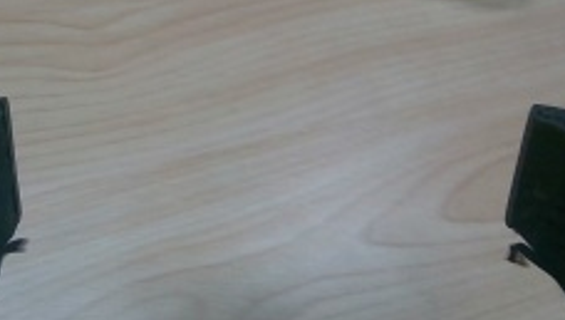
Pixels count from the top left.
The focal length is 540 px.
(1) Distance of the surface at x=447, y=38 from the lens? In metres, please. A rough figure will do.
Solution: 0.25 metres
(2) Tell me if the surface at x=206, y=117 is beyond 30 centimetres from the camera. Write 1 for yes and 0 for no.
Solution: 0
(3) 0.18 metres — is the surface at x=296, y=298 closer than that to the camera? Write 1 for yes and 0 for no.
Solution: 1
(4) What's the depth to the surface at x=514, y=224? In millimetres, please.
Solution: 99 millimetres
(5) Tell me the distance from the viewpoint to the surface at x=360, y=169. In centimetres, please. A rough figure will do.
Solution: 18 centimetres
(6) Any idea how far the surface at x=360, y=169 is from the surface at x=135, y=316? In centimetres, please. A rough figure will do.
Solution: 9 centimetres
